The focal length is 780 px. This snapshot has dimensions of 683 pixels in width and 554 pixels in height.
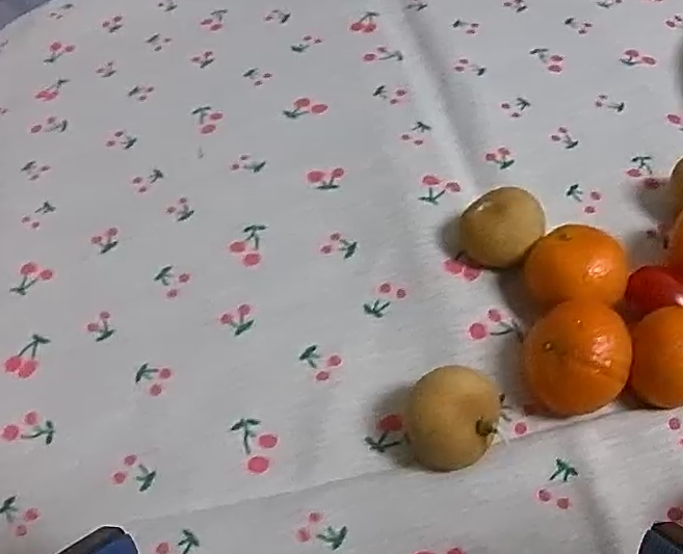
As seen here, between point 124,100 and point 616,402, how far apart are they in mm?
247

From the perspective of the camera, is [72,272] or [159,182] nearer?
[72,272]

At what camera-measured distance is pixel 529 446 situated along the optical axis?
0.702 feet

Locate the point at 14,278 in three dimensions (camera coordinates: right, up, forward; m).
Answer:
(-0.124, 0.001, 0.275)

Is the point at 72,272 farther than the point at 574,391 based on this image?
Yes

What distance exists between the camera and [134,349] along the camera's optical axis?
0.823 ft

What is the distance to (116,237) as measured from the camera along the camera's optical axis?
0.932 ft

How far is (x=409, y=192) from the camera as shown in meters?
0.28

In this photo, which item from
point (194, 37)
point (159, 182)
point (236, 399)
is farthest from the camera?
point (194, 37)

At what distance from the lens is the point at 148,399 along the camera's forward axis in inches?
9.40

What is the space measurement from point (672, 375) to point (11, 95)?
0.32 meters

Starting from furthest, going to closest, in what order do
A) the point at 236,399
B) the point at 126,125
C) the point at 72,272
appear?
the point at 126,125 > the point at 72,272 > the point at 236,399

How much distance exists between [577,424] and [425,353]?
0.170 ft

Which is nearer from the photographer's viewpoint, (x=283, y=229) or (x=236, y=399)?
(x=236, y=399)

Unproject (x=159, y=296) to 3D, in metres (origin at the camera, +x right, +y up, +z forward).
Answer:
(-0.063, -0.006, 0.265)

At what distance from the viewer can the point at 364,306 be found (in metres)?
0.25

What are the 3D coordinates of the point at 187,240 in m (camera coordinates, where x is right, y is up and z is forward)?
(-0.056, 0.014, 0.280)

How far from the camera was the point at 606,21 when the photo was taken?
1.144ft

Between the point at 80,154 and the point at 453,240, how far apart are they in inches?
6.43

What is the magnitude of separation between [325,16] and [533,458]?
243 millimetres

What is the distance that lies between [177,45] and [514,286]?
21.2 cm

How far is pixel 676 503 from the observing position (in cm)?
19.8

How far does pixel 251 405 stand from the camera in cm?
23.4
